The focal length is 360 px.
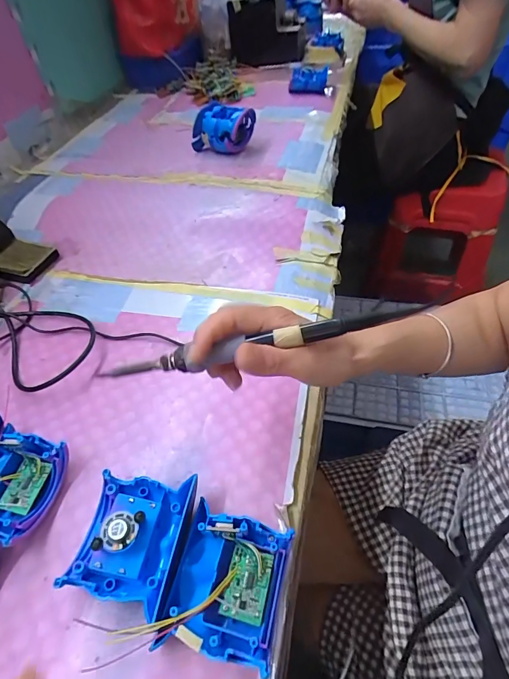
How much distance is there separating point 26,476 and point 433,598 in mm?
394

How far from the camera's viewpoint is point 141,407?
374 mm

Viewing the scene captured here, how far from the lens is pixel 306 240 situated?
518 mm

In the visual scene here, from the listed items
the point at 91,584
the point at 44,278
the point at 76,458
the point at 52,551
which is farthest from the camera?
the point at 44,278

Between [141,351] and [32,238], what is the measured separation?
1.049 feet

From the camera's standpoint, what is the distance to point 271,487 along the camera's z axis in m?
0.32

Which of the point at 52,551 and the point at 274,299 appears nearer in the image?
the point at 52,551

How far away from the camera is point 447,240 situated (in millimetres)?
1498

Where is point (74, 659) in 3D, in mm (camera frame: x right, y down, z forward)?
(-126, 223, 253)

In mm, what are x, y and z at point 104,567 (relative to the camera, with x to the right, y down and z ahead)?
(-109, 166, 264)

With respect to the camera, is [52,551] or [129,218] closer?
[52,551]

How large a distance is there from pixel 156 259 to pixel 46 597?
0.40 metres

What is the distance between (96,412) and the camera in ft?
1.24

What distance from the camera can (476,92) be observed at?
2.902ft

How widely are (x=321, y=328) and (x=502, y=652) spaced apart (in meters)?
0.28

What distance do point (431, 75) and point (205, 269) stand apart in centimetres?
84.1

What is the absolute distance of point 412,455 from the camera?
0.47 metres

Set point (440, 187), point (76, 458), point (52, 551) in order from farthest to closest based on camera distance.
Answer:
point (440, 187), point (76, 458), point (52, 551)

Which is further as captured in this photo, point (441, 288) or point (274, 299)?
point (441, 288)

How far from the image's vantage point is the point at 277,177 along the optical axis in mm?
603

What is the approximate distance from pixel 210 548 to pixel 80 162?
29.39 inches

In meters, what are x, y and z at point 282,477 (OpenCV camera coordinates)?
(0.025, 0.123, 0.322)

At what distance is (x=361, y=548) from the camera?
42.3 cm
